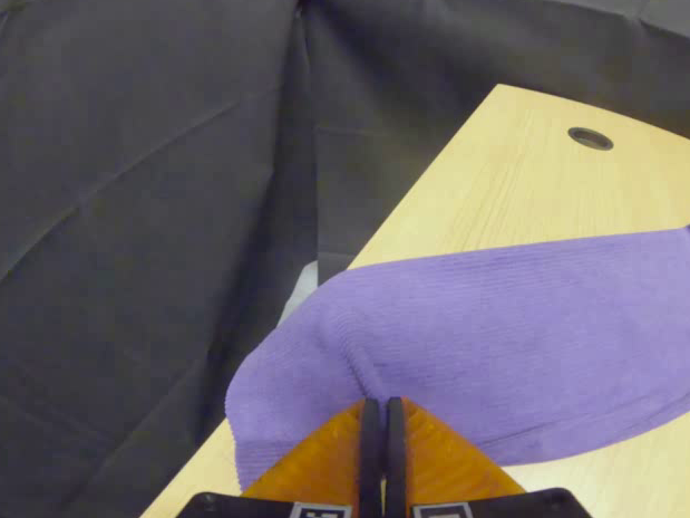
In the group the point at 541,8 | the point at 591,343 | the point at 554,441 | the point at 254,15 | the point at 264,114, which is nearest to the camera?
the point at 554,441

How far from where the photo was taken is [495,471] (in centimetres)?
8.4

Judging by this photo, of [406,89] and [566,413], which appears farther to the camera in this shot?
[406,89]

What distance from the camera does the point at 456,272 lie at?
0.699ft

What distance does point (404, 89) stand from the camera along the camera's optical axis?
26.82 inches

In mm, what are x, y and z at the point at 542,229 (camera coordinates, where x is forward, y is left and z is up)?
(246, -153, 26)

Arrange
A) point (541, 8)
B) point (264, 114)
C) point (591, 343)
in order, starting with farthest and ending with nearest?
point (264, 114) → point (541, 8) → point (591, 343)

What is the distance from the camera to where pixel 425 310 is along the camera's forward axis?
0.637 feet

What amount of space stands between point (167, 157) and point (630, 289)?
0.656m

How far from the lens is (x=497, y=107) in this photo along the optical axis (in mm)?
433

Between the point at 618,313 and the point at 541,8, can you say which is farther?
the point at 541,8

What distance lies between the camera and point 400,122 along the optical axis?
74.4cm

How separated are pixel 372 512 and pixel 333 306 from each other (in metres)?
0.137

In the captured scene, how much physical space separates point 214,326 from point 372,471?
2.451ft

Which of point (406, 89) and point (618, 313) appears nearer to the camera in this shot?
point (618, 313)

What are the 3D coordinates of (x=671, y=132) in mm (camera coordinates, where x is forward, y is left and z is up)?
(364, -531, 241)

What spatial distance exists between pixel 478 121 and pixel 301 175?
58.1cm

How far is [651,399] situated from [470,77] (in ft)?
2.162

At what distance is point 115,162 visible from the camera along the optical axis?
458 millimetres

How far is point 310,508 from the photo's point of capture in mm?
68

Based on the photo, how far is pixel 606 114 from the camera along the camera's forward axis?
0.416m

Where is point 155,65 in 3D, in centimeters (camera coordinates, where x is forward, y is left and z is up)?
(44.1, 32.0, 35.2)

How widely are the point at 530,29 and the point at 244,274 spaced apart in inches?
32.61
